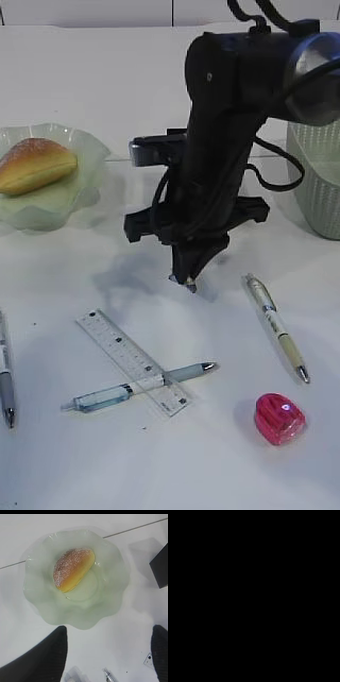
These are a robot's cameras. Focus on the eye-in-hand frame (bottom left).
Forward distance along the approach axis, fingertips to the plate at pixel (40, 605), in centimetres? Leave out the unit.
Answer:
21.6
How far is the plate at pixel (40, 605) displaced sideways from the gripper fingers, in centimetres? Leave out the unit. Positive means right.
Answer:
-13.8
